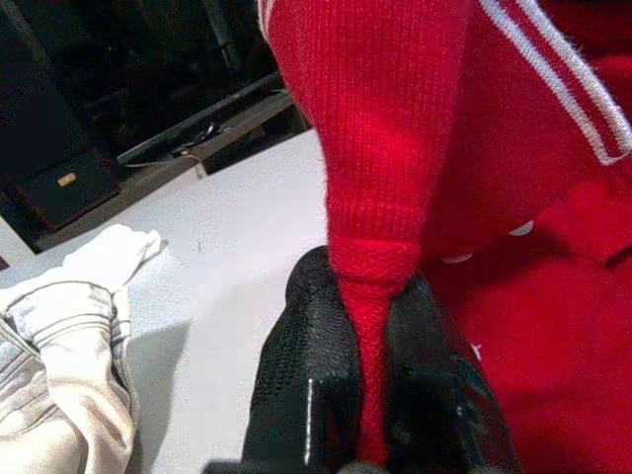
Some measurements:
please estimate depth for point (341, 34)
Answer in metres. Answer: ~0.060 m
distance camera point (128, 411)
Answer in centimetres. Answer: ~24.8 cm
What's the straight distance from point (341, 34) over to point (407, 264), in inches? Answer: ~1.5 in
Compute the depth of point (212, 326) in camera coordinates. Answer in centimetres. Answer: ~35.8 cm
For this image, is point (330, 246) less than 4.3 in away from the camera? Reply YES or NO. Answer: YES
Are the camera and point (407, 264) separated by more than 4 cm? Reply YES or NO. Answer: YES
